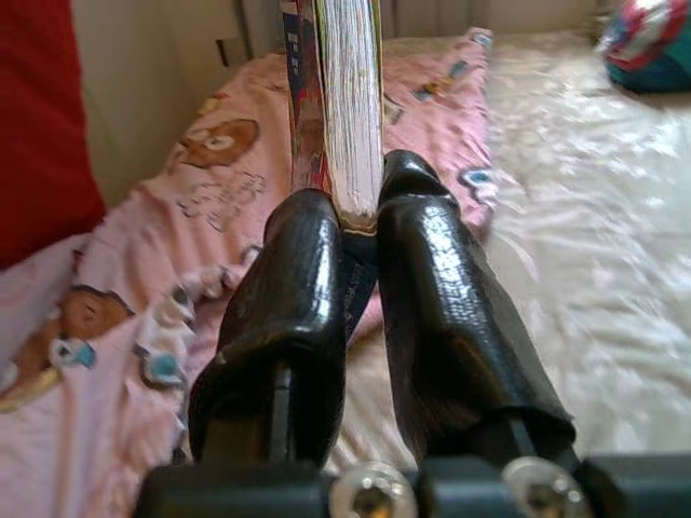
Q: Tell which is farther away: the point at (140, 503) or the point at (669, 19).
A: point at (669, 19)
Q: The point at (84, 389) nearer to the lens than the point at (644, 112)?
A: Yes
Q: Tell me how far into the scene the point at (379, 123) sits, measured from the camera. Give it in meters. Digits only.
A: 0.09
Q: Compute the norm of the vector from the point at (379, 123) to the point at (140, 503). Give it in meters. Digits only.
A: 0.07
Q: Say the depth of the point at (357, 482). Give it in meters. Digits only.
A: 0.05
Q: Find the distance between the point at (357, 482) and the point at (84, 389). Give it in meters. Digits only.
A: 0.43
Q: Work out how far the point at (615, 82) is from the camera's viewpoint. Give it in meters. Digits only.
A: 0.91
